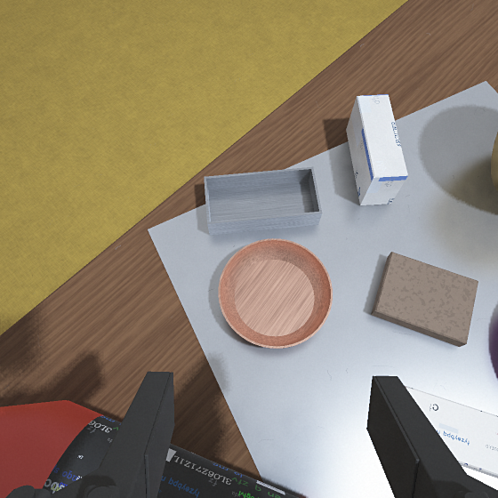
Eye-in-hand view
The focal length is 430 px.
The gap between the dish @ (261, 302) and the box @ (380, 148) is 2.2 in.
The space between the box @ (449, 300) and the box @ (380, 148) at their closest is 1.6 in.
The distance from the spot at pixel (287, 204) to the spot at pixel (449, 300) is 4.8 in.
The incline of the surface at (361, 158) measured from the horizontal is 90 deg.
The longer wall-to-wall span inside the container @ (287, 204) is 2.9 in.
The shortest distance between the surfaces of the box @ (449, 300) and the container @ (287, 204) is 2.0 in.
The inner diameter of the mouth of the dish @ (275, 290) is 2.7 in.
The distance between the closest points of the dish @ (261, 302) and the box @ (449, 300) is 1.1 in.
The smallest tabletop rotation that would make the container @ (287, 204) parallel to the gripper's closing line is 7 deg.
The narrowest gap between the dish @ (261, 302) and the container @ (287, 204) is 0.5 in.
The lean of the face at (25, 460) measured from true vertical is 73 deg.
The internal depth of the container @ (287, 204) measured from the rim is 0.6 in.
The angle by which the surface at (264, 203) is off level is 0 deg.
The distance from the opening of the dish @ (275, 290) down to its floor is 0.5 in.
